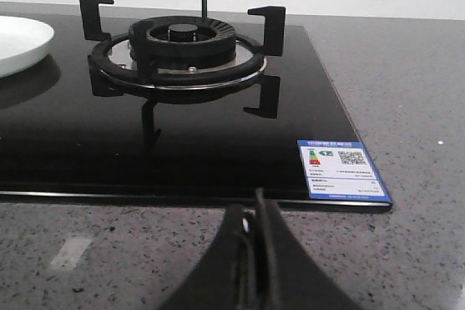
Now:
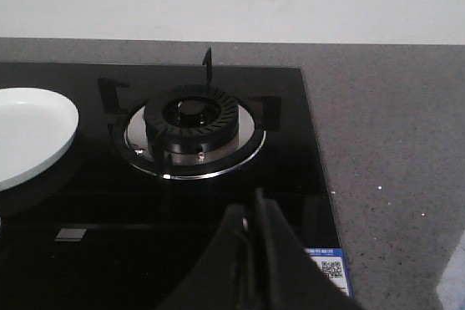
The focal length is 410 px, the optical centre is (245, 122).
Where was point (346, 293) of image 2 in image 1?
[373, 178]
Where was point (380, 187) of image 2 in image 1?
[400, 106]
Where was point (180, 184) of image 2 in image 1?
[166, 93]
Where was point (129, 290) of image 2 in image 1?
[93, 169]
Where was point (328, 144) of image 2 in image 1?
[337, 76]
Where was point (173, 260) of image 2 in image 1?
[152, 147]
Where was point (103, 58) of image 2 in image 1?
hidden
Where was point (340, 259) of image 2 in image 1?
[361, 150]
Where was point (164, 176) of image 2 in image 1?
[148, 86]
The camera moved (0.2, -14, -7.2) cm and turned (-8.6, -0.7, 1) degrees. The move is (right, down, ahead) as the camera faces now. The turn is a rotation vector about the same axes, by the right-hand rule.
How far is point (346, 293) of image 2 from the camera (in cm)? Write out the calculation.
In image 1: (373, 178)
Lens distortion: small
Without the rotation = (373, 178) rotated by (8.6, 0.7, -1) degrees = (378, 114)
Disparity in y = 114 - 293 = -179 px
Pixels from centre = 114 - 122 = -8 px
Depth = (focal length · move down - pixels from centre · move ahead) / disparity = (410 · (-14) - (-8) · (-7.2)) / (-179) = (-5740 - 57.6) / (-179) = -5797.6 / (-179) = 32.4 cm
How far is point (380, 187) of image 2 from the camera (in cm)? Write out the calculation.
In image 1: (400, 106)
Lens distortion: small
Without the rotation = (400, 106) rotated by (8.6, 0.7, -1) degrees = (408, 40)
Disparity in y = 40 - 187 = -147 px
Pixels from centre = 40 - 122 = -82 px
Depth = (focal length · move down - pixels from centre · move ahead) / disparity = (410 · (-14) - (-82) · (-7.2)) / (-147) = (-5740 - 590.4) / (-147) = -6330.4 / (-147) = 43.1 cm
